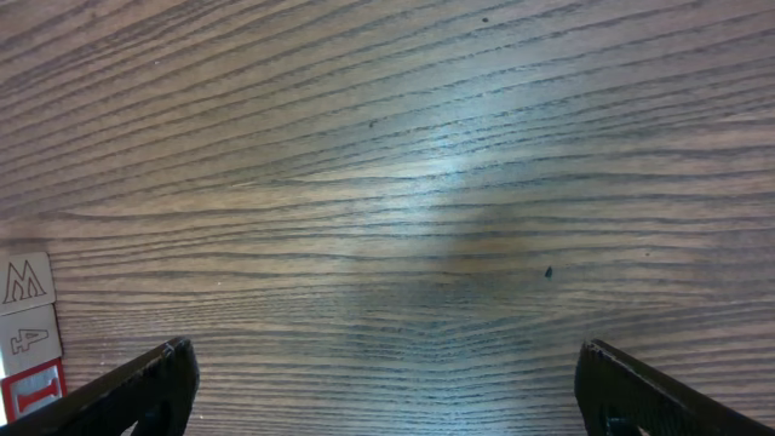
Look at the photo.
To line up with the blocks, the gripper must shift left.
Moving straight along its axis, the tool tip reaches the level of the blocks after 10.5 centimetres.
